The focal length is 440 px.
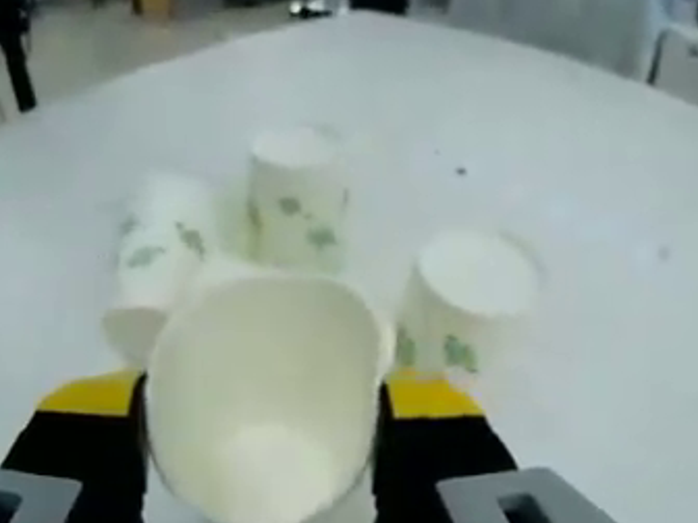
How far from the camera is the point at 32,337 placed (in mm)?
209

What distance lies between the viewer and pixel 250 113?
455 mm

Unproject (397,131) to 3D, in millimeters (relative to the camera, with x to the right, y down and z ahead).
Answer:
(52, -130, 436)

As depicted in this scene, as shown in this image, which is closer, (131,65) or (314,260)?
(314,260)

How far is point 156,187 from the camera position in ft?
0.717

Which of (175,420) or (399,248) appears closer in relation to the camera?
(175,420)

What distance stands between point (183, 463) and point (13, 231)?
0.953 feet

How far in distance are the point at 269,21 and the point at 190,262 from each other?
453.9 centimetres

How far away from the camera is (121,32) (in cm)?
375.6

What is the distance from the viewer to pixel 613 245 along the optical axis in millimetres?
312

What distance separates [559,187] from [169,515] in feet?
1.258

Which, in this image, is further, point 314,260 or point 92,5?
point 92,5

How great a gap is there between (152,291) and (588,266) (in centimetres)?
28.7

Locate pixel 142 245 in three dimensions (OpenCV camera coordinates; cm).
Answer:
(-9.7, -0.5, 19.4)

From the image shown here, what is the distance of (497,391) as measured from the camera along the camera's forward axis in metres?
0.218

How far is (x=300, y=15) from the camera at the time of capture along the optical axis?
4.154m

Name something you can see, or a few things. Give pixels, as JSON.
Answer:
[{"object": "white desk", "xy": [649, 301]}]

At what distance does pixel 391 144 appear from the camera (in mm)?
414
